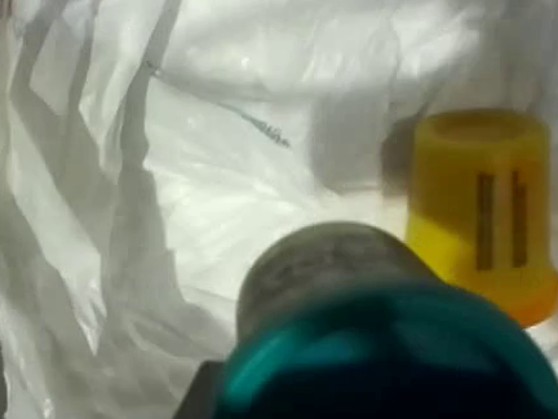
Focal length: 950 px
Q1. Is the teal-lidded cup @ x=397, y=354 more remote from the camera than the yellow cup @ x=481, y=193?
[a] Yes
[b] No
A1. b

Q2. Let me know the depth of the spot at pixel x=535, y=113.
[a] 295 millimeters
[b] 85 millimeters
[c] 46 millimeters
[d] 159 millimeters
A2. a

Q3. How much distance separates the camera from the spot at pixel x=545, y=268?
[a] 286 millimeters
[b] 63 millimeters
[c] 135 millimeters
[d] 607 millimeters
A3. a

Q4. How far away does the spot at pixel x=261, y=180 sit from the point where this was shot?
[a] 316 millimeters
[b] 545 millimeters
A4. a

Q5. Tell me the distance from the camera to the spot at pixel x=363, y=279.
[a] 146 millimeters
[b] 270 millimeters
[c] 500 millimeters
A5. a

